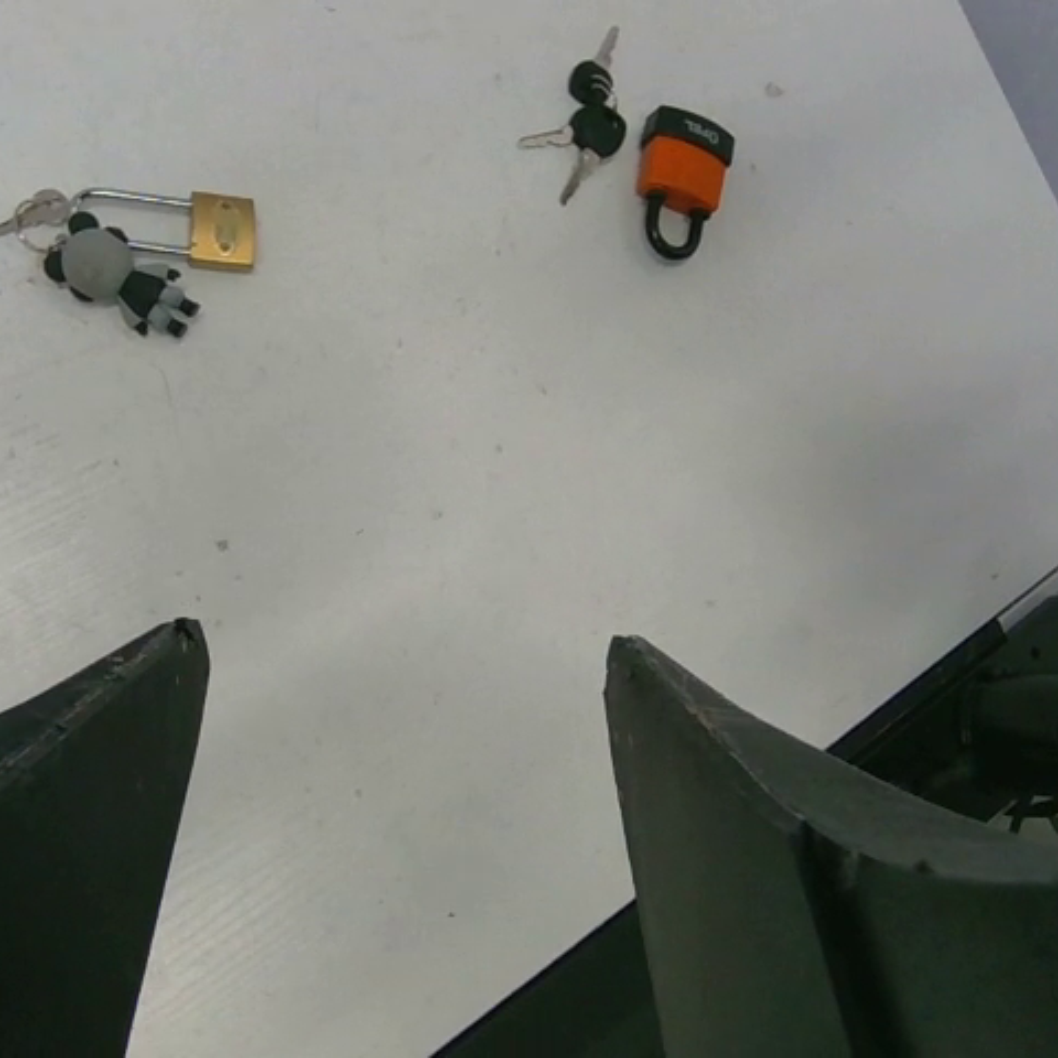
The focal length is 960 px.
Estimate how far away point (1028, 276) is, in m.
0.579
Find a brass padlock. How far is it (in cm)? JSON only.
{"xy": [221, 247], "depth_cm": 39.3}
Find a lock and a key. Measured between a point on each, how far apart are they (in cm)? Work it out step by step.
Lock: at (688, 148), depth ≈ 47.3 cm
Key: at (591, 82), depth ≈ 47.3 cm
Gap across the image ≈ 5.9 cm
Depth gap = 47.3 - 47.3 = 0.0 cm
Distance = √(gap across the image² + depth gap²) = √(5.9² + 0.0²) = 5.9 cm
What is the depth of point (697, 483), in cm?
47.0
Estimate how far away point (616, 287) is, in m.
0.470
